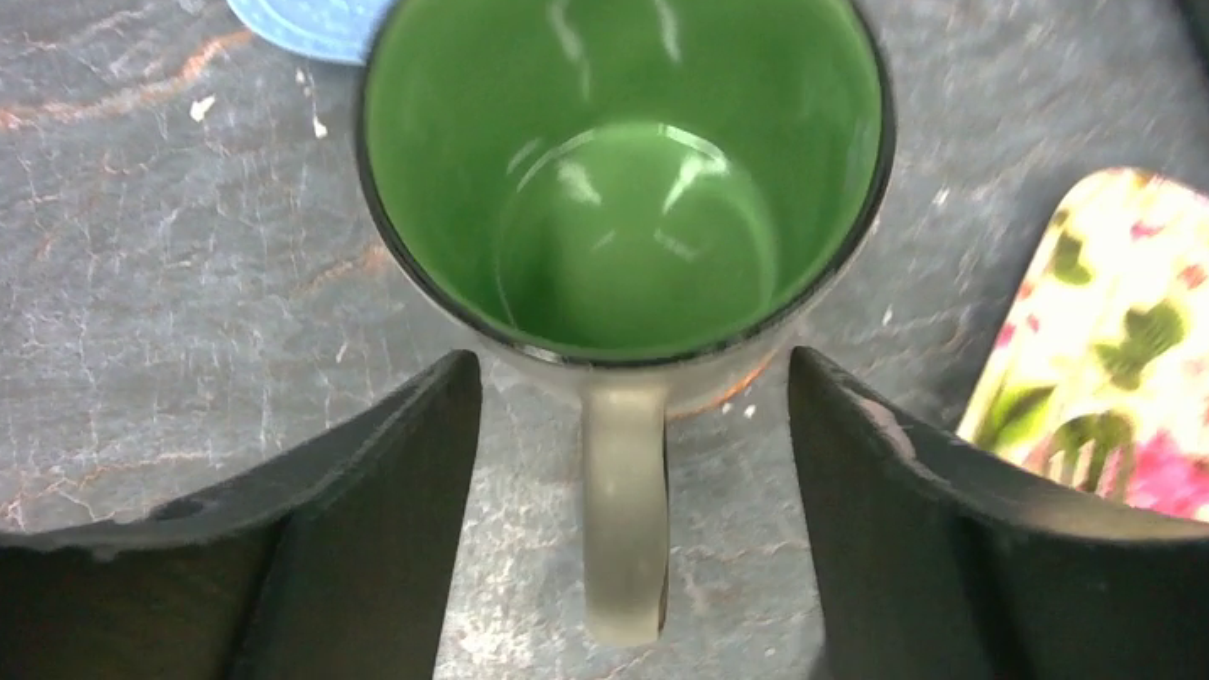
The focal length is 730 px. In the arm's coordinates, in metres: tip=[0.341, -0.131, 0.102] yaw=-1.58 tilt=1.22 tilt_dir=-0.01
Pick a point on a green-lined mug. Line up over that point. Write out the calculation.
Green-lined mug: pixel (627, 130)
Spot straight below the gripper: (639, 428)
Gap right in the image ≈ -0.002 m
Gap up in the image ≈ 0.087 m
Image right, in the arm's axes = (cos(yaw), sin(yaw)) = (cos(-1.58), sin(-1.58)) = (-0.009, -1.000)
Image up, in the arm's axes = (-sin(yaw), cos(yaw)) = (1.000, -0.009)
Move = gap right × image right + gap up × image up = -0.002 × (-0.009, -1.000) + 0.087 × (1.000, -0.009) = (0.087, 0.001) m
Target = tip + move = (0.341, -0.131) + (0.087, 0.001) = (0.428, -0.130) m
Length of the move = √(0.087² + 0.001²) = 0.087 m
Lined up already (within 0.02 m)? 0.087 ≥ 0.02, so no
